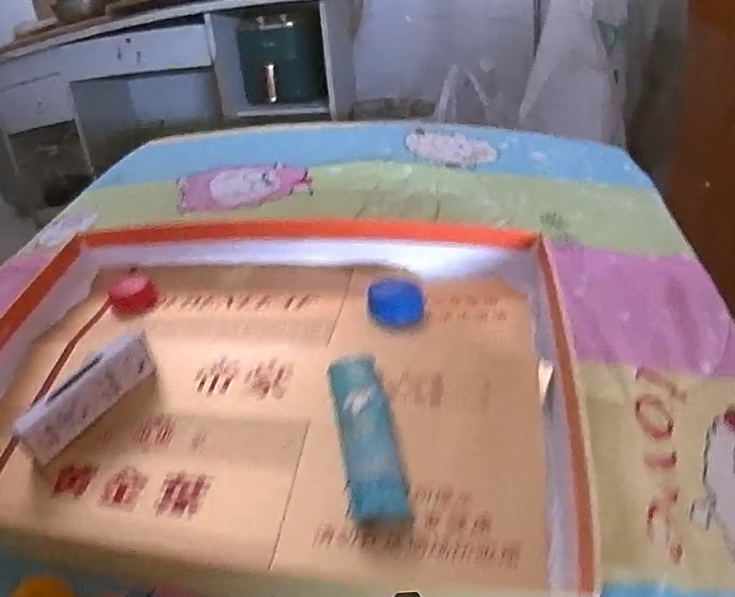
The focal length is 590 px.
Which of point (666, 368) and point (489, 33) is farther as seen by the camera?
point (489, 33)

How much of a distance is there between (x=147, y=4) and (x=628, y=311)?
1646mm

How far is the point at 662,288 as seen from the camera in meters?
0.354

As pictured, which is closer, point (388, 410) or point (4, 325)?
point (388, 410)

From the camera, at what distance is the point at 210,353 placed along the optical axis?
292 mm

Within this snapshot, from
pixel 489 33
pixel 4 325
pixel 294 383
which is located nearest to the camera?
pixel 294 383

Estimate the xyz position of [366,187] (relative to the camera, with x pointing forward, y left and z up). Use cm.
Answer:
(47.1, -0.1, 8.9)

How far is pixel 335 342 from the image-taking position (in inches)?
11.68

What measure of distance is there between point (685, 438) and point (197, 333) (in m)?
0.254

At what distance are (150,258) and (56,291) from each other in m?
0.066

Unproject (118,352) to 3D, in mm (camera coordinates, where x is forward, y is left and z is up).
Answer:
(260, 116, -22)

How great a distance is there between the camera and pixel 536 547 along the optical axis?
0.655 feet

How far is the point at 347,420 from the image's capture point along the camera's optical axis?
0.239 m

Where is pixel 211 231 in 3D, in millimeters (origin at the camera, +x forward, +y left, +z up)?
(361, 95, 45)

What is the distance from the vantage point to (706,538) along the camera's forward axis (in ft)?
0.661

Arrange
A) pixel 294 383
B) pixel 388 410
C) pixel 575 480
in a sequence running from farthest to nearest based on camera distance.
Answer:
pixel 294 383, pixel 388 410, pixel 575 480

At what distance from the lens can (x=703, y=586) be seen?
18.3 centimetres

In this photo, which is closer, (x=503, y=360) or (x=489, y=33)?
(x=503, y=360)

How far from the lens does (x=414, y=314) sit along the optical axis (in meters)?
0.310

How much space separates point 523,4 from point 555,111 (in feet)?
2.302

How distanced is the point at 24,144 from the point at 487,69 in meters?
1.546

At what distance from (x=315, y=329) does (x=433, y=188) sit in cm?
21.0

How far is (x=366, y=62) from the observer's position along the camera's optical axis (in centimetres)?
193.8
